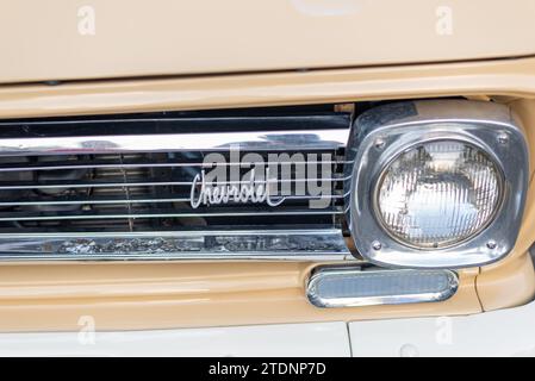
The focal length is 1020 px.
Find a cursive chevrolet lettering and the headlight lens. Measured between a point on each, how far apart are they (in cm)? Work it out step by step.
Cursive chevrolet lettering: at (232, 191), depth ≈ 134.2 cm
Headlight lens: at (439, 194), depth ≈ 128.6 cm
Difference in the image plane ≈ 26.3 cm
Depth difference = 134.2 − 128.6 = 5.6 cm
Total distance = √(difference in the image plane² + depth difference²) = √(26.3² + 5.6²) = 26.9 cm
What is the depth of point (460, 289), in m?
1.446
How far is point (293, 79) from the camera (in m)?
1.235
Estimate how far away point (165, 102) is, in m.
1.242
